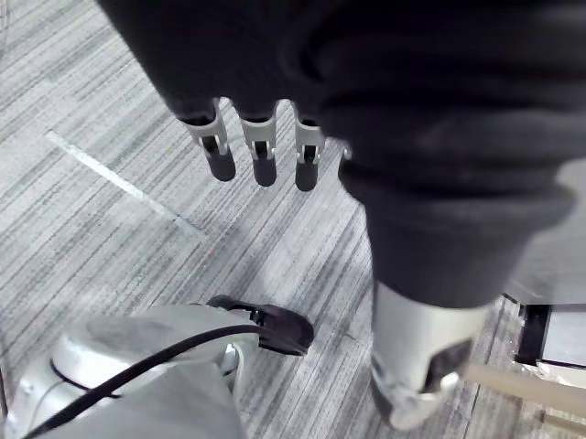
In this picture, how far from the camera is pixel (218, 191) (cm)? approx. 49.6 cm
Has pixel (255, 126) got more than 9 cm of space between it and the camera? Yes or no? yes
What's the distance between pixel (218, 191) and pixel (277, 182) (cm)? approx. 11.1 cm
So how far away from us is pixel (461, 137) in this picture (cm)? approx. 3.6 cm
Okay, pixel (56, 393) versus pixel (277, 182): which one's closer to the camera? pixel (56, 393)
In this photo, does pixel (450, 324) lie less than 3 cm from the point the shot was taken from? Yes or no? no
